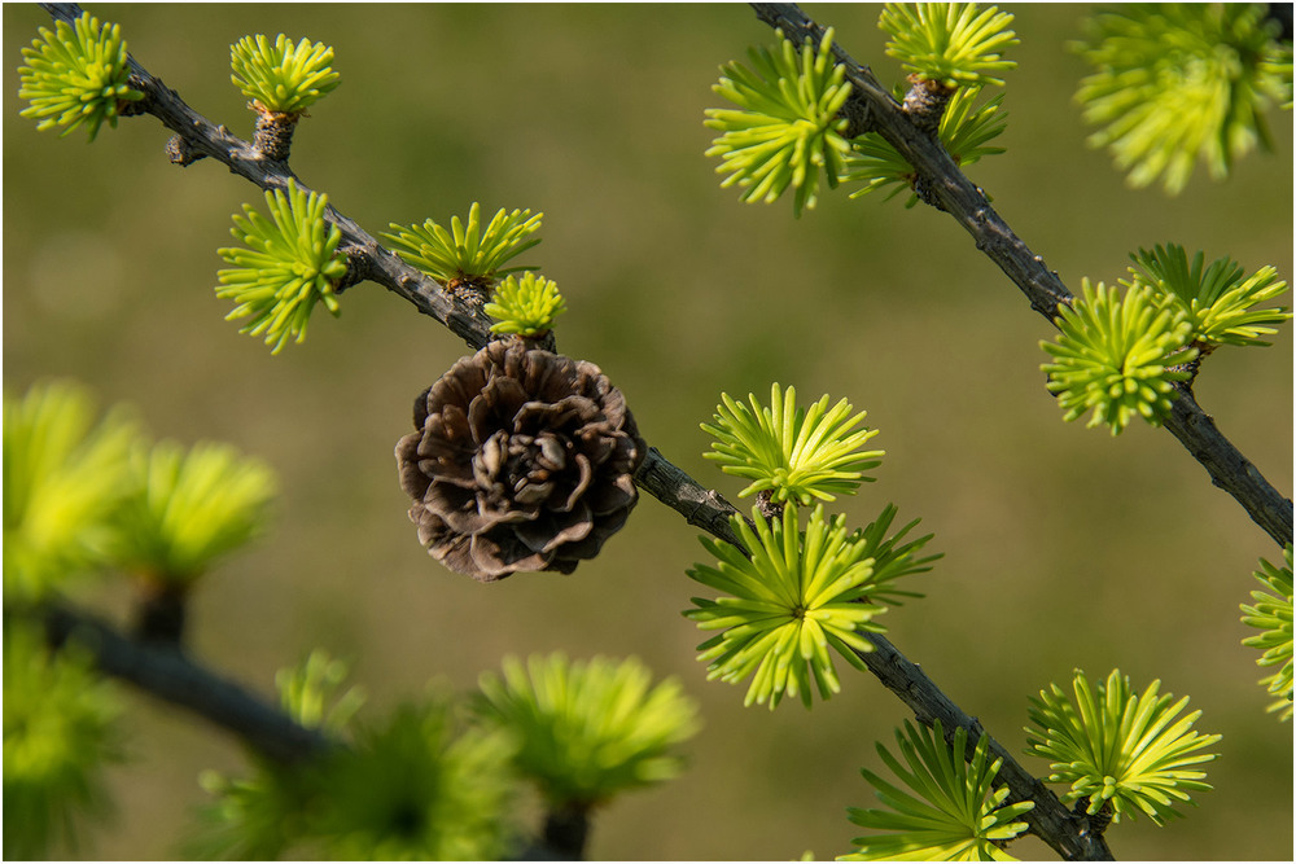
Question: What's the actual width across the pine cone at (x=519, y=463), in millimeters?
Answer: 25 mm wide.

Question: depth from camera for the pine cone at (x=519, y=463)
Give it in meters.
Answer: That's 0.127 m.

